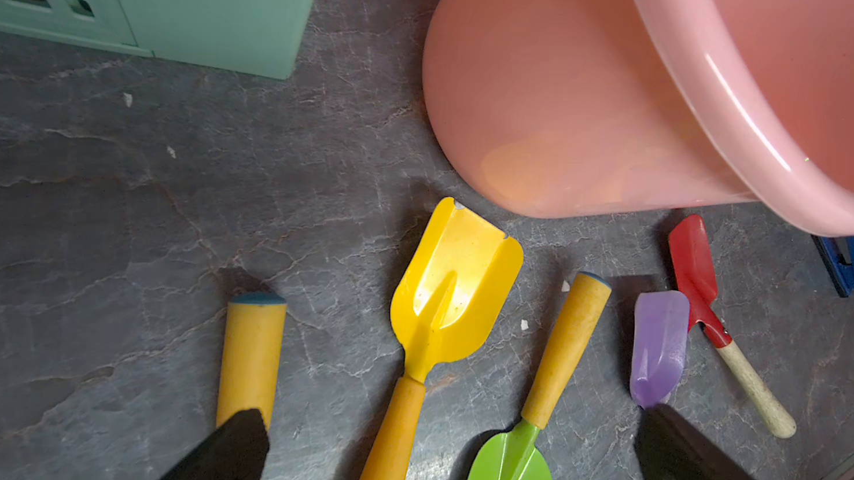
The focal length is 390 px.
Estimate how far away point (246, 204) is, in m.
0.205
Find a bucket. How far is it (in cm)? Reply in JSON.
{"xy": [670, 37], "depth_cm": 9.6}
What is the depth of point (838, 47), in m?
0.197
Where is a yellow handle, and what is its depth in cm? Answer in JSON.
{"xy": [589, 292], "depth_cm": 26.8}
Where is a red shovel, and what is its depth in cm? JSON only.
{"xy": [689, 247], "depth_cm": 37.4}
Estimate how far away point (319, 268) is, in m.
0.218
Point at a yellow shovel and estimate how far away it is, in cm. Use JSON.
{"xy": [462, 273], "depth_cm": 24.9}
